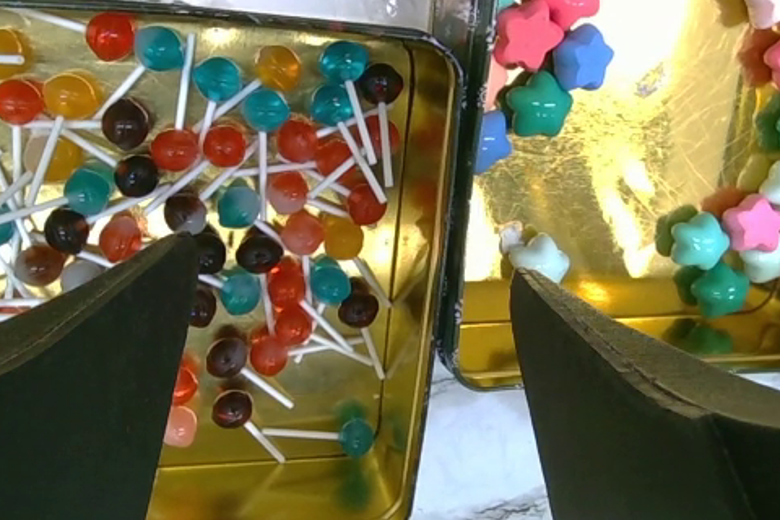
Q1. How far away is the gold tin at 649,142 from the hand's fingertips? Measure in cm. No need to be exact. Tell me briefly.
A1. I estimate 16 cm.

